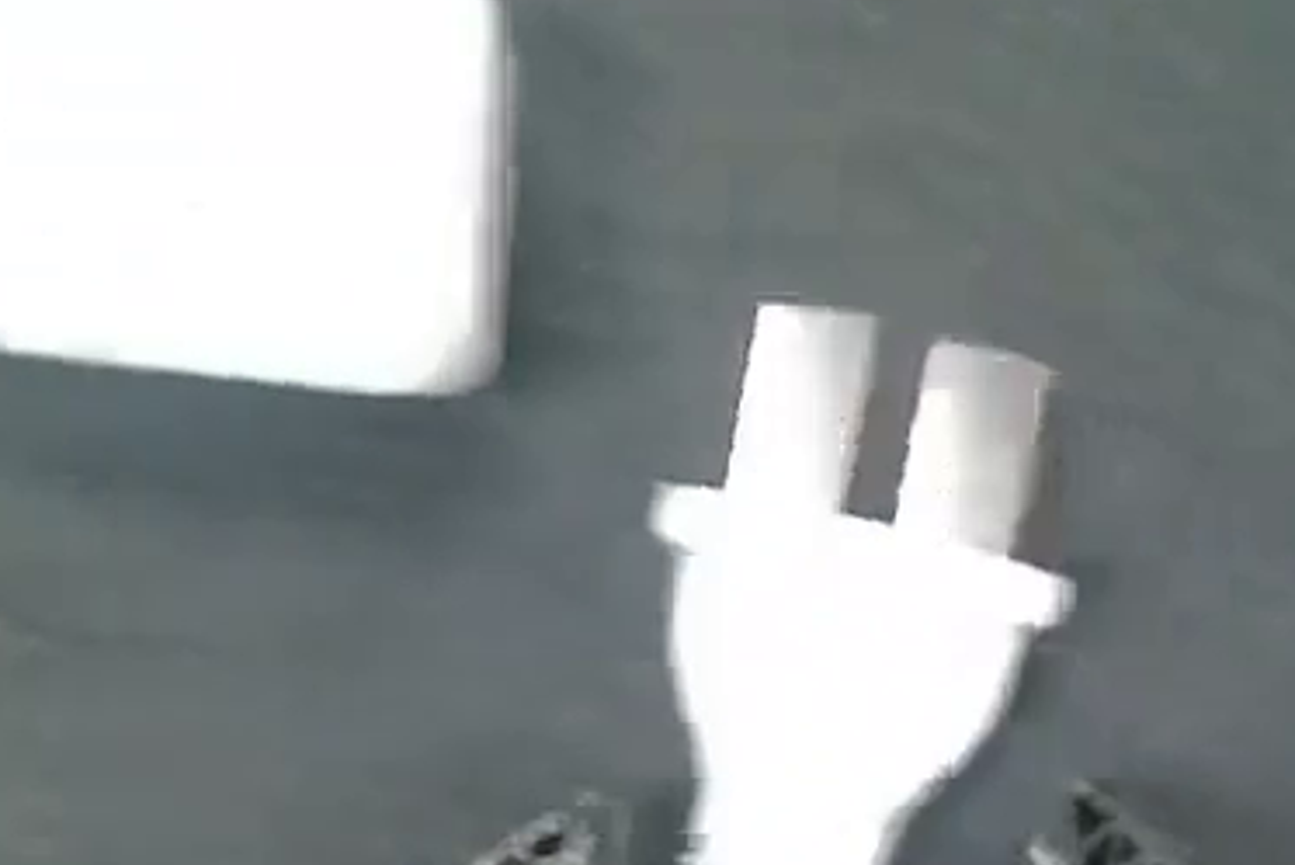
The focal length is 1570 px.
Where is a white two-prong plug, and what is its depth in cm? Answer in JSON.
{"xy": [838, 672], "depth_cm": 12.7}
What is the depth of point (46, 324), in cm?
10.7
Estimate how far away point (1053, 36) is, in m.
0.130
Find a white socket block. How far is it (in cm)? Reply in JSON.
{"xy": [95, 126], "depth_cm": 10.6}
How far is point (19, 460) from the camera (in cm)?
12.6
